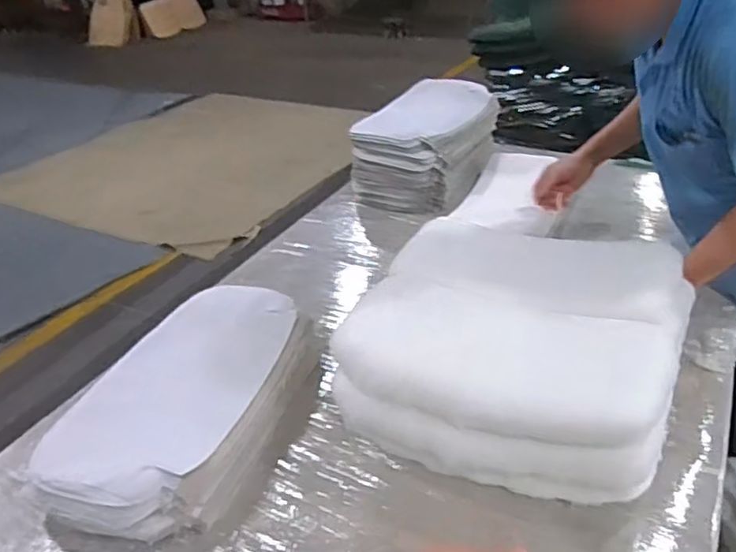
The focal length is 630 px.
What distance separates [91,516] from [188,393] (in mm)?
259

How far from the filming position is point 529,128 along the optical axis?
9.069 ft

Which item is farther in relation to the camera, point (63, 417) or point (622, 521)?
point (63, 417)

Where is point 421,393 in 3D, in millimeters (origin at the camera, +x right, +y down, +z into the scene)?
(74, 161, 859)

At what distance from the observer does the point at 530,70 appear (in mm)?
2541

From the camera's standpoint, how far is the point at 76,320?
2572mm

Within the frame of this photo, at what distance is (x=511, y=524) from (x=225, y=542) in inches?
15.14

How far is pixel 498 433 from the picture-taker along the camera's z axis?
80.5cm

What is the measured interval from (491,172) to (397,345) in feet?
2.857

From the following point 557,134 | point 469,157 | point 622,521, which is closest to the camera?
point 622,521

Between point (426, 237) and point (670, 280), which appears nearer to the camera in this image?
point (670, 280)

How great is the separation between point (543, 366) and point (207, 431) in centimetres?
54.5

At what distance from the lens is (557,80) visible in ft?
8.510

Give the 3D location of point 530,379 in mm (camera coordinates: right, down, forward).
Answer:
(208, 133, 797)

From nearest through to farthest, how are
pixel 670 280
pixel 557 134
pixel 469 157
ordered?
pixel 670 280 → pixel 469 157 → pixel 557 134

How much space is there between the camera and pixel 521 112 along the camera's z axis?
2.730m

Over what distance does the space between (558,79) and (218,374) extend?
2.085 metres

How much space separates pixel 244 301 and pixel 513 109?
1963 mm

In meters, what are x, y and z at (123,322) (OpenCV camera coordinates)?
(-0.923, 0.178, 2.433)

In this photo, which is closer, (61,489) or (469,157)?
(61,489)

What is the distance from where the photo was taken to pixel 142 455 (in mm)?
973

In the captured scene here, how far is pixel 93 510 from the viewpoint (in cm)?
82.4

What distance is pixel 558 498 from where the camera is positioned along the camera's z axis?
32.28 inches
